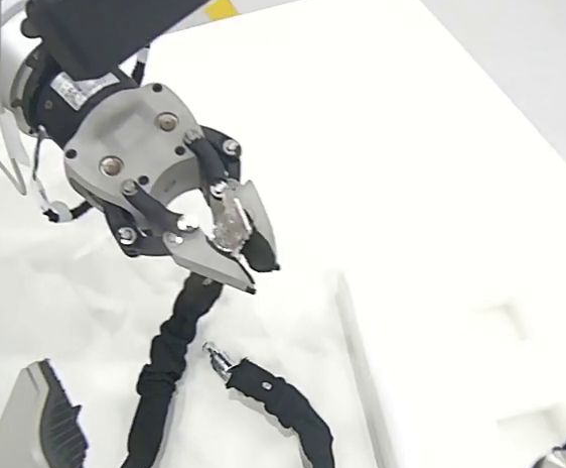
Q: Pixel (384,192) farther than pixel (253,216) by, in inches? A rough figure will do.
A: Something like 7 inches.
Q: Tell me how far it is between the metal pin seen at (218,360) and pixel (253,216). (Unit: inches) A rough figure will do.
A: 5 inches
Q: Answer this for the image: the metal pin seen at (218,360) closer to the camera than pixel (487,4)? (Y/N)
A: Y
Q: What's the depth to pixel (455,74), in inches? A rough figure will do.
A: 22 inches, roughly.
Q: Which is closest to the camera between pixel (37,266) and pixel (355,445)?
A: Pixel (355,445), by the look of it.
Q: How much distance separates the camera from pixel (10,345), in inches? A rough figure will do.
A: About 15 inches from the camera.
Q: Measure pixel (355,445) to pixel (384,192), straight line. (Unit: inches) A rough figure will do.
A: Somewhere around 9 inches.
